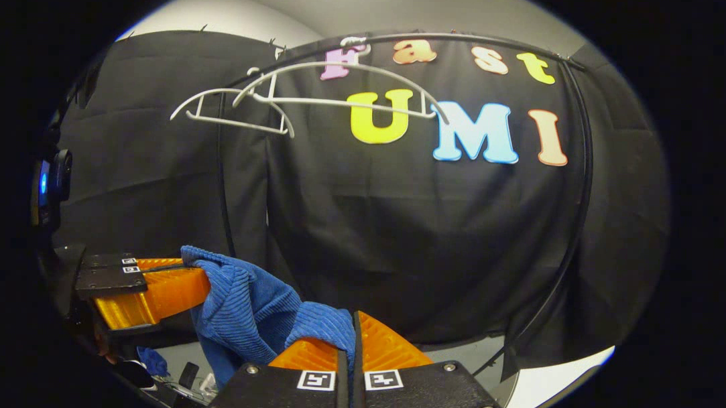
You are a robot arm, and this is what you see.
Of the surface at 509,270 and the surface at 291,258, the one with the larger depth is the surface at 291,258.
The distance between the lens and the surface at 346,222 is 97.8 centimetres.
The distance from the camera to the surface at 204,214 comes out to 81.0 centimetres.
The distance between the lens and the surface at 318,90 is 103.1 centimetres.
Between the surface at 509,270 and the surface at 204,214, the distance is 145.5 centimetres.
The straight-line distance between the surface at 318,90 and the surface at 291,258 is 109.0 centimetres.
